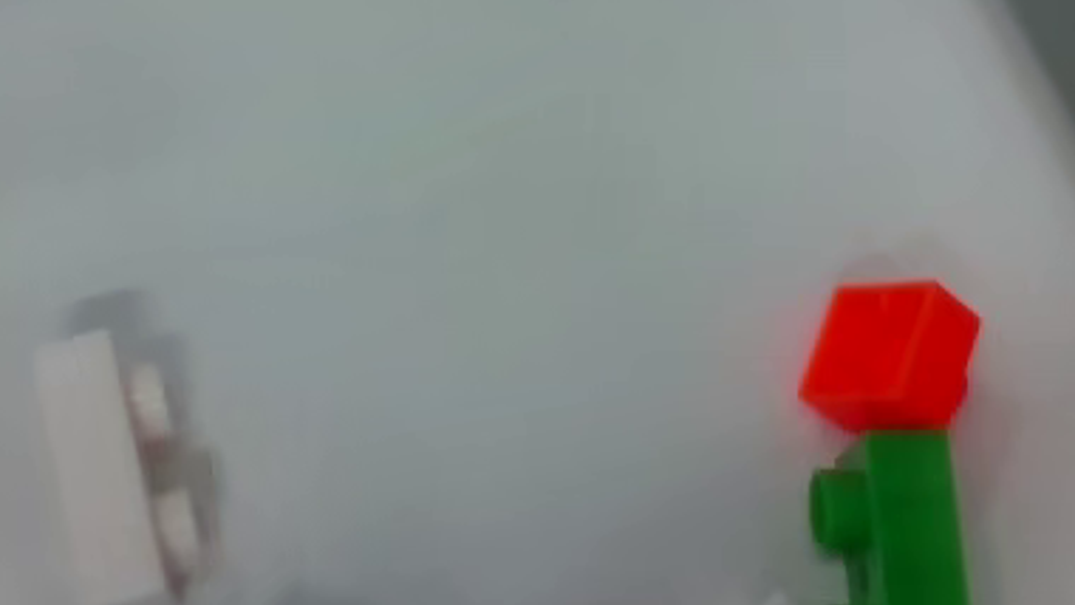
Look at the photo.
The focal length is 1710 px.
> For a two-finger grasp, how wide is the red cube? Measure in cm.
2 cm
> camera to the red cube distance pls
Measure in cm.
20 cm
